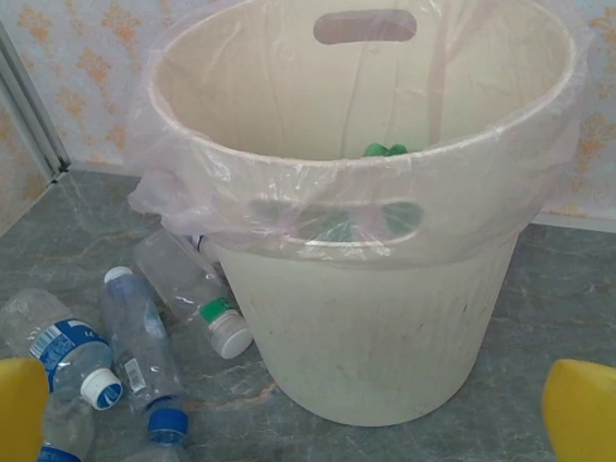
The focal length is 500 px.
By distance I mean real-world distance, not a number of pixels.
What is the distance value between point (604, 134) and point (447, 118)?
0.22 meters

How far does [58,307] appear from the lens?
0.50 m

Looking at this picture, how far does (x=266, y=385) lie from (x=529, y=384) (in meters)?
0.24

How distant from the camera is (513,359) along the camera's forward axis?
1.535 ft

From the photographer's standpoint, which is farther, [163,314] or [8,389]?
[163,314]

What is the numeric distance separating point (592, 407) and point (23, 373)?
3.78 inches

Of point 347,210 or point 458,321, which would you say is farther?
point 458,321

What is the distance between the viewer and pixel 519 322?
495 mm

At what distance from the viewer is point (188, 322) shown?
0.54m

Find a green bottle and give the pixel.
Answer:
(381, 150)

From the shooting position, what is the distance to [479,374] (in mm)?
461

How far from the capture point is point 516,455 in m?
0.41

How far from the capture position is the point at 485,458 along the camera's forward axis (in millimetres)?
410

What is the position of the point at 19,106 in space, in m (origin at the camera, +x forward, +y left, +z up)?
(0.735, 0.446, 0.192)

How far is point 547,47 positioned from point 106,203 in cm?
60.0

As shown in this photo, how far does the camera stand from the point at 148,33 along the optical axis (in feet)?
2.02

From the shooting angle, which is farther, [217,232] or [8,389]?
[217,232]

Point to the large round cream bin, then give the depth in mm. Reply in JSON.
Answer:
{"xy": [379, 328], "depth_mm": 318}

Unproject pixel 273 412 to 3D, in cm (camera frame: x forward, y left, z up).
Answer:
(45.7, 3.2, -16.3)
